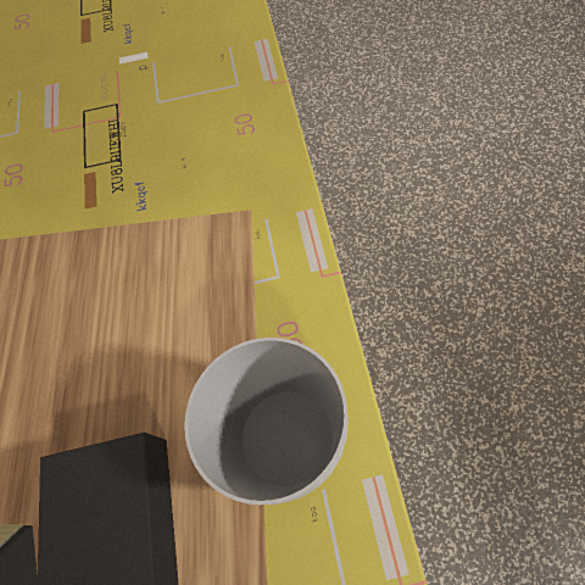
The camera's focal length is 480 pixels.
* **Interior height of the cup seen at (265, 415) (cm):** 7.5 centimeters
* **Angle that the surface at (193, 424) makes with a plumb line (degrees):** 2°
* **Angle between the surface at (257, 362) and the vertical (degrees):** 4°
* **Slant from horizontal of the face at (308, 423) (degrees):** 0°
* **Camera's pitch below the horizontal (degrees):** 65°
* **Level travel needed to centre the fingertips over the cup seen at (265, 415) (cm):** 5.9 centimeters
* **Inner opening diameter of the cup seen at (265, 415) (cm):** 7.2 centimeters
